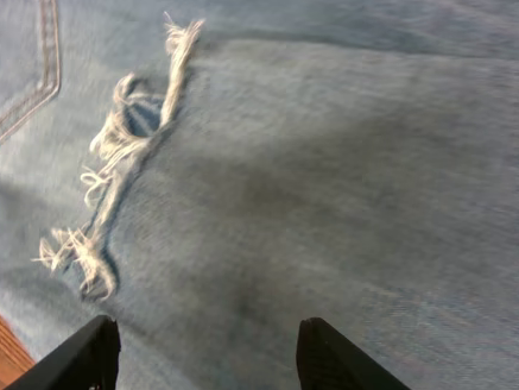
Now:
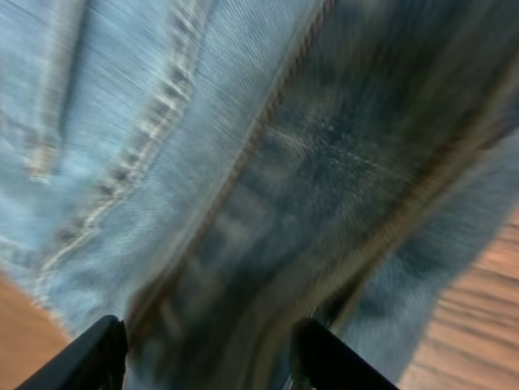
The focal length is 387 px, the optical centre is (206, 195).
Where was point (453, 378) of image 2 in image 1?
out of view
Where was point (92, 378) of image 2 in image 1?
on the gripper
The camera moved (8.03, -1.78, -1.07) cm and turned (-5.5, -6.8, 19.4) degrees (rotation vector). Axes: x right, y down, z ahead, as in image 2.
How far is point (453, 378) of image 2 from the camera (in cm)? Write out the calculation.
Same point in image 1: out of view, so can't triangulate
Estimated depth ≈ 13.4 cm
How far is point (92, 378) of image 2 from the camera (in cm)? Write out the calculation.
Same point in image 1: it moves with the camera, so can't triangulate
Estimated depth ≈ 7.2 cm
